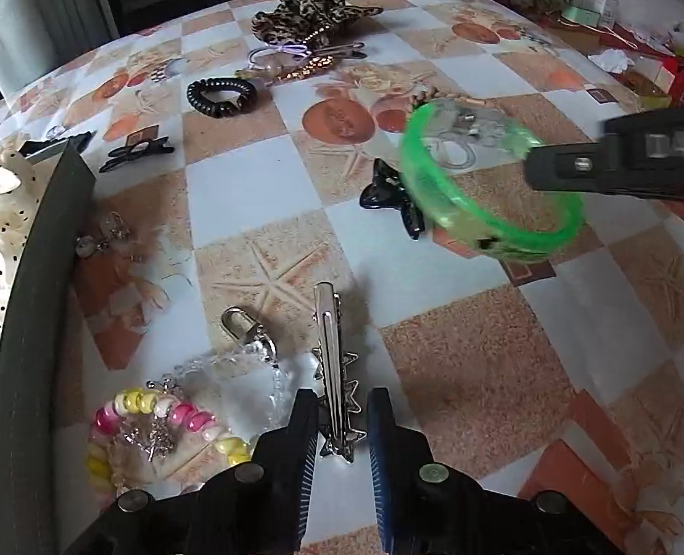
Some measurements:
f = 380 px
Checking the spot at [229, 363] against the spot at [269, 68], the farther from the camera turns out to be the spot at [269, 68].
The distance between the lens and the spot at [343, 177] is 18.7 centimeters.
The camera's distance to the spot at [490, 270] comes out to 15.5 centimeters.
Along the camera's viewing axis, the spot at [502, 465] is 11.2 centimeters out.
